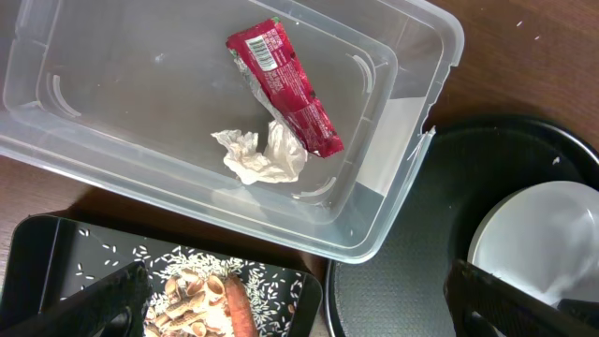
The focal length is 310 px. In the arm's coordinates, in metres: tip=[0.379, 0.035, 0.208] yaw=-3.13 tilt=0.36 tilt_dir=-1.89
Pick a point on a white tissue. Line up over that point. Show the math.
White tissue: pixel (273, 168)
Where the gripper would land: (275, 183)
Error right in the picture ~ -0.002 m
Error up in the picture ~ 0.014 m
Picture right, in the arm's axes = (cos(yaw), sin(yaw)) = (cos(-3.13), sin(-3.13)) = (-1.000, -0.012)
Picture up, in the arm's axes = (-sin(yaw), cos(yaw)) = (0.012, -1.000)
Move = error right * picture right + error up * picture up = -0.002 * (-1.000, -0.012) + 0.014 * (0.012, -1.000) = (0.002, -0.014) m
New position = tip + move = (0.379, 0.035) + (0.002, -0.014) = (0.381, 0.021) m
Distance to move = sqrt(0.002**2 + (-0.014)**2) = 0.014 m
Lined up before the move (within 0.02 m)? 0.014 < 0.02, so yes
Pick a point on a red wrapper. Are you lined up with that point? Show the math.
Red wrapper: pixel (260, 47)
Where the gripper would land: (275, 183)
Error right in the picture ~ -0.013 m
Error up in the picture ~ 0.121 m
Picture right, in the arm's axes = (cos(yaw), sin(yaw)) = (cos(-3.13), sin(-3.13)) = (-1.000, -0.012)
Picture up, in the arm's axes = (-sin(yaw), cos(yaw)) = (0.012, -1.000)
Move = error right * picture right + error up * picture up = -0.013 * (-1.000, -0.012) + 0.121 * (0.012, -1.000) = (0.014, -0.121) m
New position = tip + move = (0.379, 0.035) + (0.014, -0.121) = (0.393, -0.086) m
Distance to move = sqrt(0.014**2 + (-0.121)**2) = 0.122 m
Lined up (within 0.02 m)? 0.122 >= 0.02, so no
